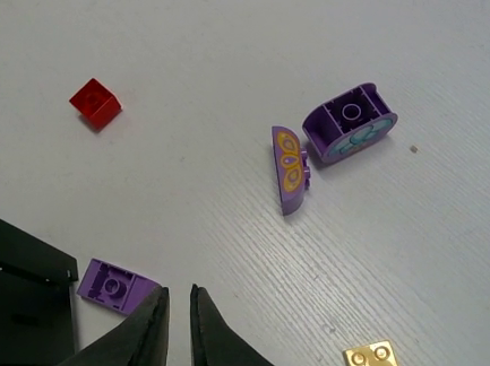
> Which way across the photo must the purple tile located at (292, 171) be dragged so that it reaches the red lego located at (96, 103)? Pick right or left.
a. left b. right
a
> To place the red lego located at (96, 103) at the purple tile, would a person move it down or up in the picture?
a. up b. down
b
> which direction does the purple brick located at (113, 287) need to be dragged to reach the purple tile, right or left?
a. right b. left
a
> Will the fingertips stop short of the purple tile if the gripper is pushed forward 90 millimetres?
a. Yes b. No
a
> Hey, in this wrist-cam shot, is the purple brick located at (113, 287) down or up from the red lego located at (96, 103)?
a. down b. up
a
